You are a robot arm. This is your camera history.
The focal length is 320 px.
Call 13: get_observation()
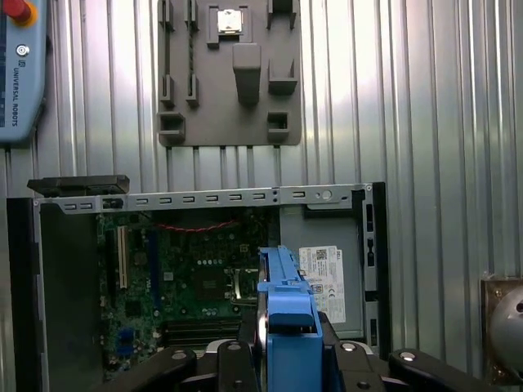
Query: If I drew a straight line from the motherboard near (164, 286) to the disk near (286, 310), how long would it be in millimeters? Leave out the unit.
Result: 375
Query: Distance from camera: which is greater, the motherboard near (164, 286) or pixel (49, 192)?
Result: motherboard near (164, 286)
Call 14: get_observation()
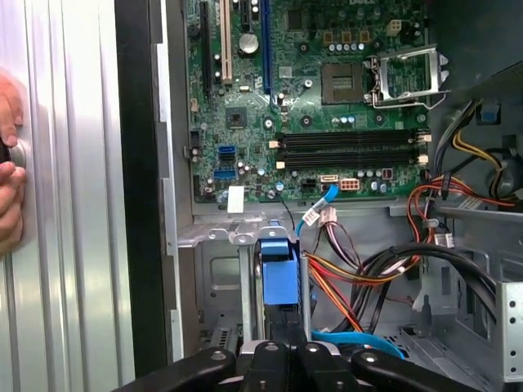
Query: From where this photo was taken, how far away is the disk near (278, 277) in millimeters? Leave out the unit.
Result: 197
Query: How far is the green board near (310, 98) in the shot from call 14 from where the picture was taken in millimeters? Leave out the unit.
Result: 333
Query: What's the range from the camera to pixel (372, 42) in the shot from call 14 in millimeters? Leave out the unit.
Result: 329
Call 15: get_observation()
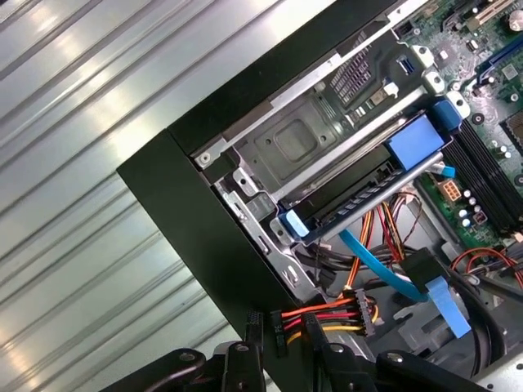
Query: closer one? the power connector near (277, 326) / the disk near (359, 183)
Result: power connector
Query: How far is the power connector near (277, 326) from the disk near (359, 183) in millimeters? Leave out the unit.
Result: 91
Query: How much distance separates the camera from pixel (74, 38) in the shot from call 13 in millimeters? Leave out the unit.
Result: 469
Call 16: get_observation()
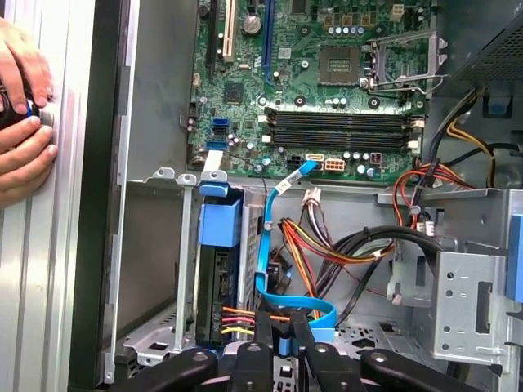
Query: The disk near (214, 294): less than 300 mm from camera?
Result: Yes.
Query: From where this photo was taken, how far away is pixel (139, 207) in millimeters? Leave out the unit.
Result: 270
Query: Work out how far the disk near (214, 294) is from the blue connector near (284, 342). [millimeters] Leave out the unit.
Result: 85
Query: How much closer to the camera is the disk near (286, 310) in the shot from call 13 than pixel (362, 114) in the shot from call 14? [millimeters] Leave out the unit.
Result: 212
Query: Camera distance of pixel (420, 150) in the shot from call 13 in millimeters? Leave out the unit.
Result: 478
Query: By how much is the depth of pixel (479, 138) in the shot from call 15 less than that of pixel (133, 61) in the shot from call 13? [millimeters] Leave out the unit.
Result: 158
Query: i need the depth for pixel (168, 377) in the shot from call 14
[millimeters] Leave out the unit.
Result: 92
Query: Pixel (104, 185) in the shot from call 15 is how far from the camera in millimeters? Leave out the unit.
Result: 349
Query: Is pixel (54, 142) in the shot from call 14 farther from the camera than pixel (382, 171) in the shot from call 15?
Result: Yes.
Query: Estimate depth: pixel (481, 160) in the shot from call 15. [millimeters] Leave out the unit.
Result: 315
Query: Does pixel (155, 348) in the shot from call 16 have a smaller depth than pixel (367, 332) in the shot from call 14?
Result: Yes.
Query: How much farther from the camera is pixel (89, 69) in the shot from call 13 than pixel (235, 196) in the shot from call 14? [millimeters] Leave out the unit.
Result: 192
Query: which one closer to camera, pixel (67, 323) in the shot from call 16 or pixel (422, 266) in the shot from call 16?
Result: pixel (422, 266) in the shot from call 16
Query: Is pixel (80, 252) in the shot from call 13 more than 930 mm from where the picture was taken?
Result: No.
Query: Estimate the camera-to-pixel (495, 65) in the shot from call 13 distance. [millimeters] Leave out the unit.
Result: 481
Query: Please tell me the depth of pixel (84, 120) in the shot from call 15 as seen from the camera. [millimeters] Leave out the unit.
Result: 344
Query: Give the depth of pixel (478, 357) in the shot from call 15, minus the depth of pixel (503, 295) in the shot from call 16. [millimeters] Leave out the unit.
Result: 42
